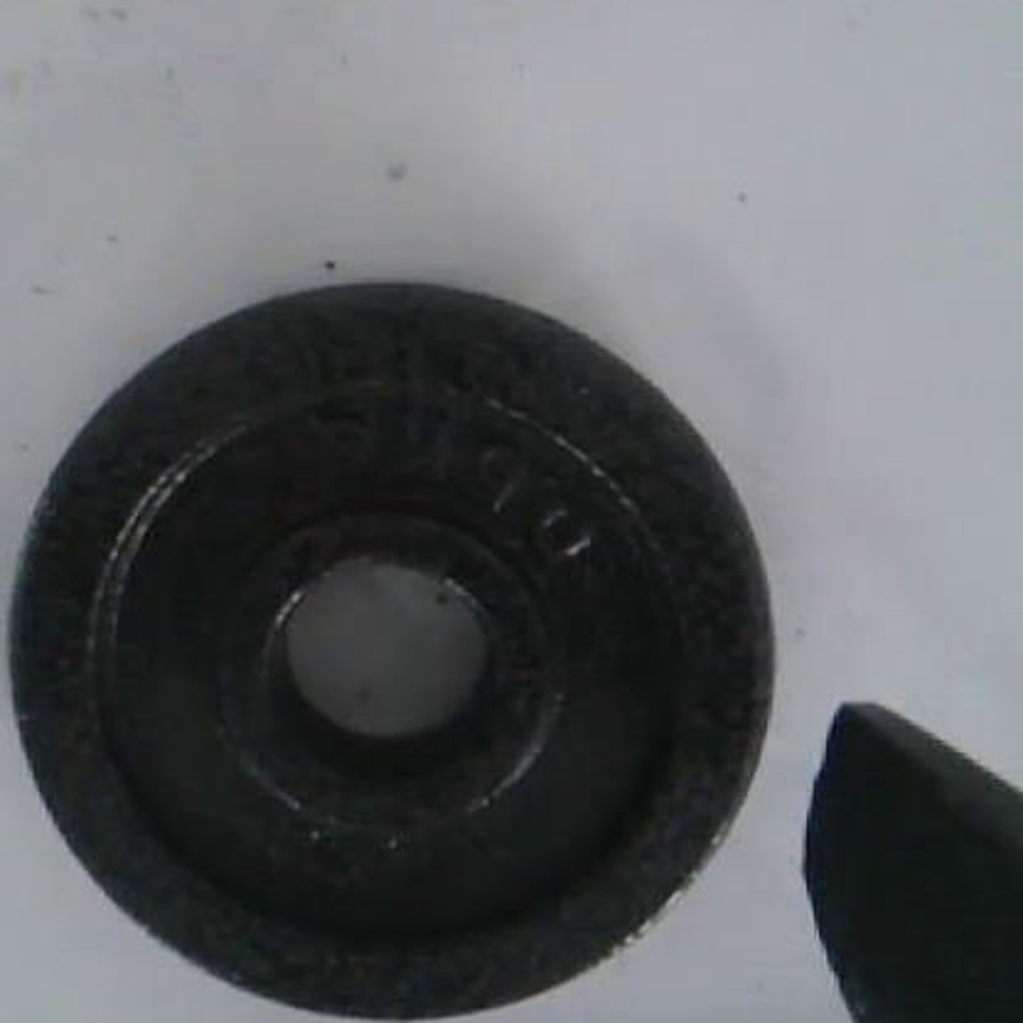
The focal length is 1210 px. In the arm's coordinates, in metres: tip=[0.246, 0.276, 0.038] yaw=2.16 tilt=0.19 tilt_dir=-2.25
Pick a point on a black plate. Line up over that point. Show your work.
Black plate: at (389, 650)
Going straight down, the gripper lands at: (357, 666)
Offset right in the image ≈ 0.004 m
Offset up in the image ≈ 0.002 m
Image right, in the arm's axes = (cos(yaw), sin(yaw)) = (cos(2.16), sin(2.16)) = (-0.556, 0.831)
Image up, in the arm's axes = (-sin(yaw), cos(yaw)) = (-0.831, -0.556)
Move = offset right × image right + offset up × image up = 0.004 × (-0.556, 0.831) + 0.002 × (-0.831, -0.556) = (-0.004, 0.002) m
Goal = tip + move = (0.246, 0.276) + (-0.004, 0.002) = (0.242, 0.278) m
Length of the move = √((-0.004)² + 0.002²) = 0.004 m
Lined up to begin with (within 0.02 m)? 0.004 < 0.02, so yes
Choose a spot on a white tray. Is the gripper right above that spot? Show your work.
White tray: at (675, 124)
Going straight down, the gripper lands at: (357, 666)
Offset right in the image ≈ 0.036 m
Offset up in the image ≈ 0.067 m
Image right, in the arm's axes = (cos(yaw), sin(yaw)) = (cos(2.16), sin(2.16)) = (-0.556, 0.831)
Image up, in the arm's axes = (-sin(yaw), cos(yaw)) = (-0.831, -0.556)
Move = offset right × image right + offset up × image up = 0.036 × (-0.556, 0.831) + 0.067 × (-0.831, -0.556) = (-0.076, -0.007) m
Goal = tip + move = (0.246, 0.276) + (-0.076, -0.007) = (0.170, 0.269) m
Length of the move = √((-0.076)² + (-0.007)²) = 0.076 m
Lined up (within 0.02 m)? 0.076 ≥ 0.02, so no
